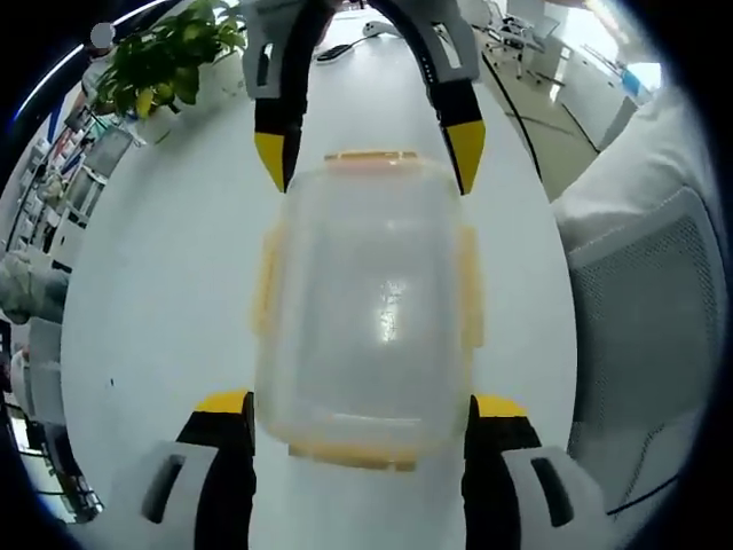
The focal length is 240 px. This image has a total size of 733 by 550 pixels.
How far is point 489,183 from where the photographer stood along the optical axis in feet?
0.691

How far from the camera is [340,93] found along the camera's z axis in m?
0.299

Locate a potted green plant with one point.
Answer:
(172,63)

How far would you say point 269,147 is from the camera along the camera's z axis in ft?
0.397

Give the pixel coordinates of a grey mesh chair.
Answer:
(641, 321)

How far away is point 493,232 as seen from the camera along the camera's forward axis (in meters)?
0.195

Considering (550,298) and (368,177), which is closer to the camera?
(550,298)

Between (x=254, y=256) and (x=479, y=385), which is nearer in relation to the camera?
(x=479, y=385)

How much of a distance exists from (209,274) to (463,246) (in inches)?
10.01

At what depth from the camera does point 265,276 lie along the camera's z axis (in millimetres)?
207

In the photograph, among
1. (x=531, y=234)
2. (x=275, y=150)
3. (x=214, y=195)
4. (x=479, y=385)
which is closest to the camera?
(x=275, y=150)

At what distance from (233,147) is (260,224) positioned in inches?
7.42

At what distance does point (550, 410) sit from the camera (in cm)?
14.0

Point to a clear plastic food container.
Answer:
[367, 309]

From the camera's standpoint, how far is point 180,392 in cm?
18.6

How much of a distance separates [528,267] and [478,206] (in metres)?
0.074

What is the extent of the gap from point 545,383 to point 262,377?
0.784ft

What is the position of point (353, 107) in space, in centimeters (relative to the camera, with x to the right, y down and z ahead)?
(-1.7, -25.0, 27.8)

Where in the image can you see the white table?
(149, 287)

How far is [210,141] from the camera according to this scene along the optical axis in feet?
1.044

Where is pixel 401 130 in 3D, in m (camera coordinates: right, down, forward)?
(0.044, -0.185, 0.249)
